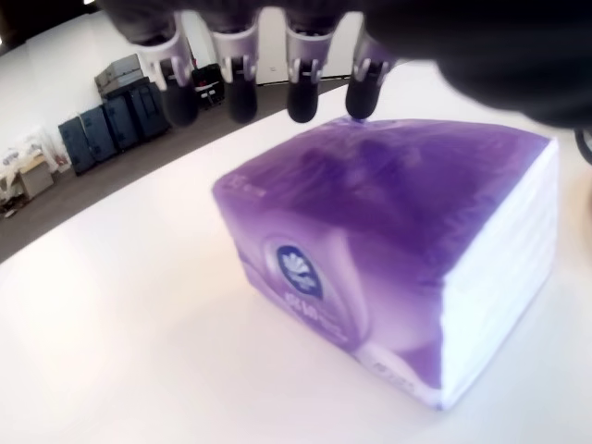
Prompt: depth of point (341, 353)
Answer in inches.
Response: Depth: 6.7 inches.

